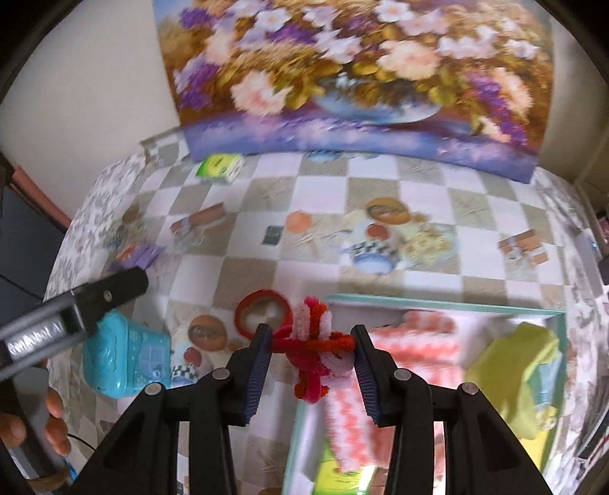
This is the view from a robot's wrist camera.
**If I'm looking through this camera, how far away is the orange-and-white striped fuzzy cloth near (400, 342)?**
Its depth is about 14.9 cm.

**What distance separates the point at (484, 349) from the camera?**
That's 17.7 cm.

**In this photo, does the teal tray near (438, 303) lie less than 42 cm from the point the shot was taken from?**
Yes

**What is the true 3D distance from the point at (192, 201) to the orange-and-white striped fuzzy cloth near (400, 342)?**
It comes to 33.1 cm.

